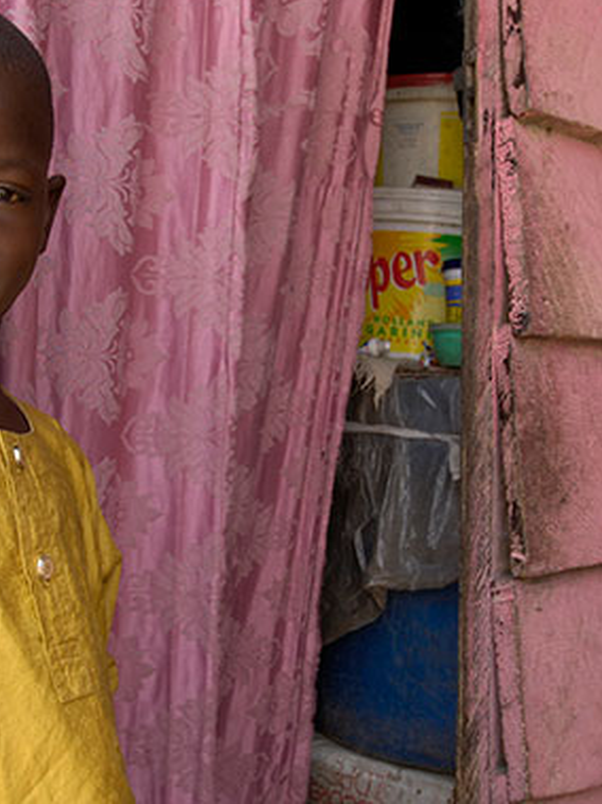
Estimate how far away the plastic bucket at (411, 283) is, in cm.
213.3
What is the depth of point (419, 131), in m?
2.225
